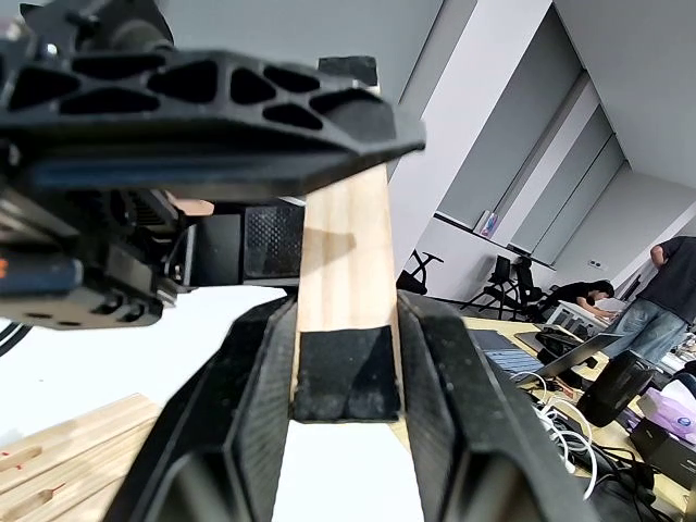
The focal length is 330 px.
Q: What's the distance to the raised bar at [342, 245] from the camera position, in centimetres? Digits only.
A: 10.6
Q: What's the 3D distance the raised bar at [342, 245] to the point at [355, 501], in centimetres? Digits only.
A: 35.5
Q: Answer this for the image: the point at [355, 501] closer to the camera than the point at [174, 344]?
A: yes
Q: Which is closest to the camera between the point at [444, 59] and the point at [621, 437]?
A: point at [621, 437]
Q: which is nearer, the point at [369, 472] or the point at [29, 123]
A: point at [29, 123]
Q: From where this photo was taken, how far away is the point at [289, 501], in centimetres? Digits only.
A: 32.6
